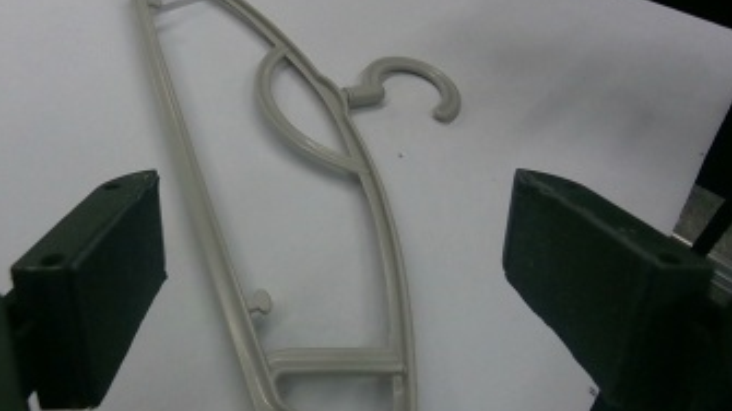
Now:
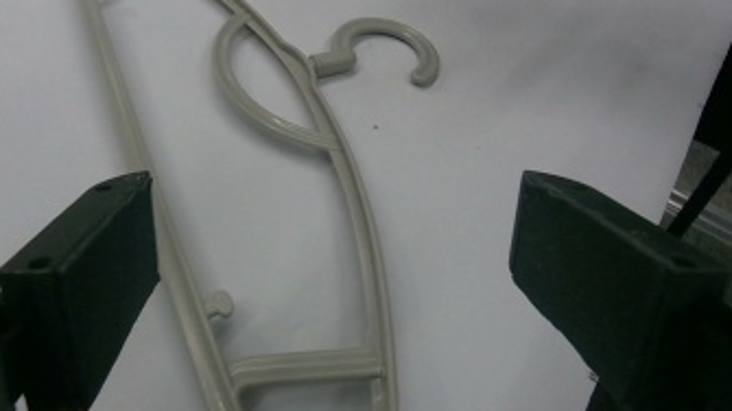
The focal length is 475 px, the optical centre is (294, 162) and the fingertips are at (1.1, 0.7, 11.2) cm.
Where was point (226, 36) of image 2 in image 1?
[267, 65]
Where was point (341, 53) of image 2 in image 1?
[371, 87]
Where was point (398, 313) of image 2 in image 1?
[418, 321]
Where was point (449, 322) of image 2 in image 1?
[463, 332]
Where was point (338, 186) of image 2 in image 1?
[366, 206]
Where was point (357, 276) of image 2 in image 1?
[381, 286]
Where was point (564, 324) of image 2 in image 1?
[557, 323]
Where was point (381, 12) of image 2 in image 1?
[408, 52]
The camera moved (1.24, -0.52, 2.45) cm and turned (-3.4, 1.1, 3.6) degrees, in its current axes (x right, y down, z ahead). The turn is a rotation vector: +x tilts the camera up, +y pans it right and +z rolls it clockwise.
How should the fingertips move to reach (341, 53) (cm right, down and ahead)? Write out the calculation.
Match in image 1: (371, 87)
Lens distortion: small
Without the rotation = (371, 87) rotated by (3.4, -1.1, -3.6) degrees = (357, 54)
Parallax in x = 357 − 341 = 16 px
Pixels from centre = 357 − 294 = 63 px
Depth = (focal length × move right − pixels from centre × move ahead) / parallax = (475 × 1.24 − 63 × 2.45) / 16 = (589 − 154.35) / 16 = 434.65 / 16 = 27.2 cm
Right of the camera = (x − centre x) × depth / focal length = (341 − 294) × 27.2 / 475 = 2.7 cm
Down from the camera = (y − centre y) × depth / focal length = (53 − 162) × 27.2 / 475 = -6.2 cm
From the fingertips = (right, down, depth) − fingertips = (2.7, -6.2, 27.2) − (1.1, 0.7, 11.2) = (1.6, -6.9, 16.0) cm
Between the fingers? no
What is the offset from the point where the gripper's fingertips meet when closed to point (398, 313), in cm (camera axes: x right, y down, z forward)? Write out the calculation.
Match in image 1: (418, 321)
Lens distortion: small
Without the rotation = (418, 321) rotated by (3.4, -1.1, -3.6) degrees = (415, 282)
Parallax in y = 282 − 313 = -31 px
Pixels from centre = 282 − 162 = 120 px
Depth = (focal length × move down − pixels from centre × move ahead) / parallax = (475 × (-0.52) − 120 × 2.45) / (-31) = (-247 − 294) / (-31) = -541 / (-31) = 17.5 cm
Right of the camera = (x − centre x) × depth / focal length = (398 − 294) × 17.5 / 475 = 3.8 cm
Down from the camera = (y − centre y) × depth / focal length = (313 − 162) × 17.5 / 475 = 5.6 cm
From the fingertips = (right, down, depth) − fingertips = (3.8, 5.6, 17.5) − (1.1, 0.7, 11.2) = (2.7, 4.9, 6.3) cm
Between the fingers? no
